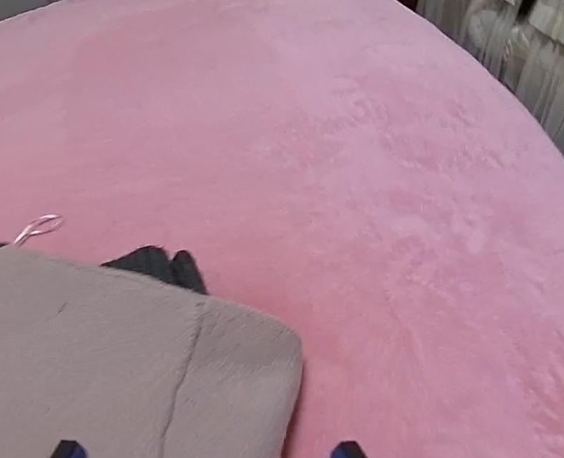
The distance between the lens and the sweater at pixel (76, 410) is 18.0 cm.
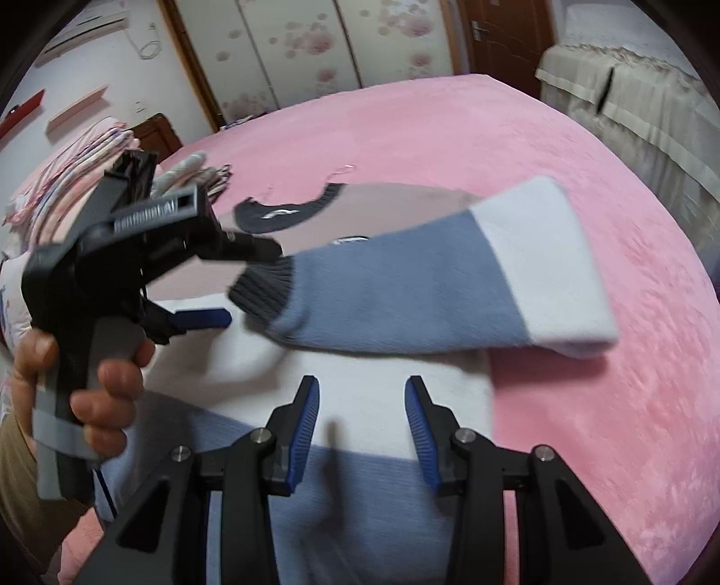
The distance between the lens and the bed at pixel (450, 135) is 38.7 cm.
